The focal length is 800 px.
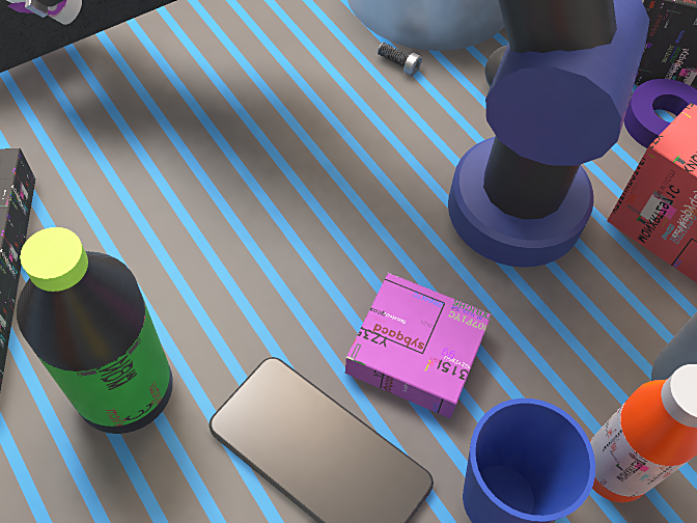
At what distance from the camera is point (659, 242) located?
60.3 cm

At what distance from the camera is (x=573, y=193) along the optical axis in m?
0.599

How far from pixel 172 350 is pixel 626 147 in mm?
405

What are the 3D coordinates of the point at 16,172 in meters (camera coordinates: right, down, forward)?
(-0.247, -0.066, 0.586)

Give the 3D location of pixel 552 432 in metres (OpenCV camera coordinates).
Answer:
(0.119, 0.099, 0.466)

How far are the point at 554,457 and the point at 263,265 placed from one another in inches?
9.84

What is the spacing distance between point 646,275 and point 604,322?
0.056 m

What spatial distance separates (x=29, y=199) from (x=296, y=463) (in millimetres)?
296

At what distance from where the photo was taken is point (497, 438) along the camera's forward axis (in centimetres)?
48.5

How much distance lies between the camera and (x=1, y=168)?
0.586 meters

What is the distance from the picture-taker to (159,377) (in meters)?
0.506

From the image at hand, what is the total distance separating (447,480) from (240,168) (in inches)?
11.57

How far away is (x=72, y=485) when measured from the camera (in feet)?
1.667

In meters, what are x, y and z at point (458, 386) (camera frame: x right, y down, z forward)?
(0.072, 0.082, 0.523)

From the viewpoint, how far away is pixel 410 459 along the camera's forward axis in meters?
0.517

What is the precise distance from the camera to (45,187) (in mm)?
628

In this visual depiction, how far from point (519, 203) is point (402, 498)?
0.726 feet

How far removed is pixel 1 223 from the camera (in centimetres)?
56.1
